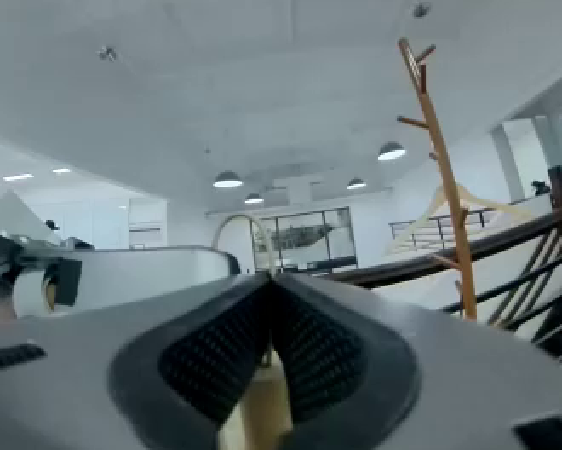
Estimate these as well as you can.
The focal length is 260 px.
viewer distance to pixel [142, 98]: 3.32 metres
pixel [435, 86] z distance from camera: 3.84 metres
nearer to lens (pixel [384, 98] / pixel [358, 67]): Pixel [358, 67]
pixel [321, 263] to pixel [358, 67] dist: 5.10 metres
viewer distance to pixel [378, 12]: 2.30 metres
